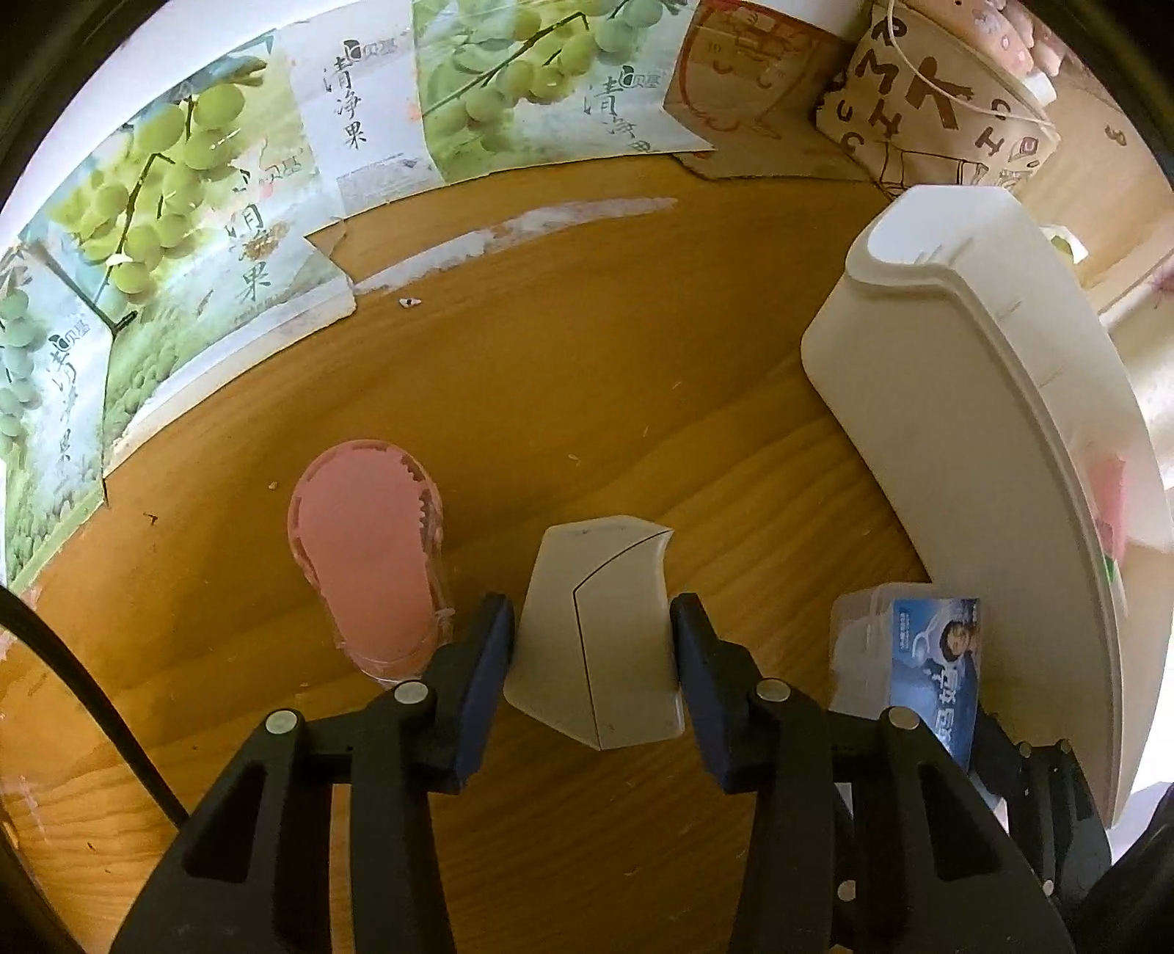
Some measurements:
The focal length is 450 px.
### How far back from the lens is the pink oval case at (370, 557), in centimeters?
about 11.1 cm

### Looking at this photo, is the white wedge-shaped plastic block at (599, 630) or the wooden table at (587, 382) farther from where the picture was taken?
the wooden table

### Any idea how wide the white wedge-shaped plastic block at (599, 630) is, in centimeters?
about 3.9 cm

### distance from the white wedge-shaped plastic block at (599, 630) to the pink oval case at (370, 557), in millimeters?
about 64 mm

